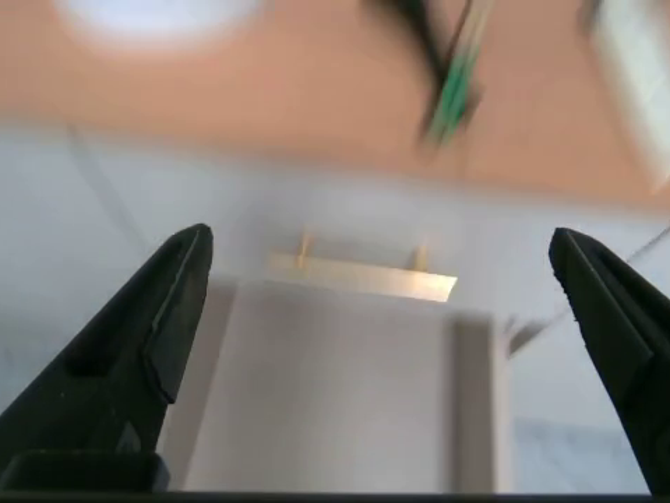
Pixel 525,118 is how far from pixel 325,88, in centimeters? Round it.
13cm

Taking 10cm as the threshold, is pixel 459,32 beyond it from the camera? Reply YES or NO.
YES

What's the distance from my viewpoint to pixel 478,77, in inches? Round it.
12in

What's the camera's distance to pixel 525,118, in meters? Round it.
0.28m

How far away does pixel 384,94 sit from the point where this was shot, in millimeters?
288mm

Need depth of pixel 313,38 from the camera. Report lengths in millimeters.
315mm

